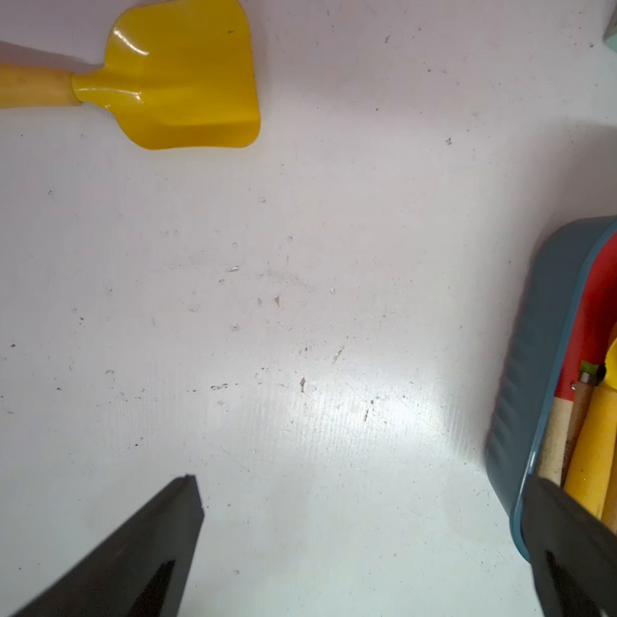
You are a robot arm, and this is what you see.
What left/right and up/down correction puts the handle near (x=22, y=82) dead ahead of the jaws (inches)? Roughly is fine.
Adjust 7 inches to the left and 4 inches up.
Forward distance along the approach axis, fingertips to the handle near (x=22, y=82) (inches)? Roughly is fine.
That'd be 6 inches.
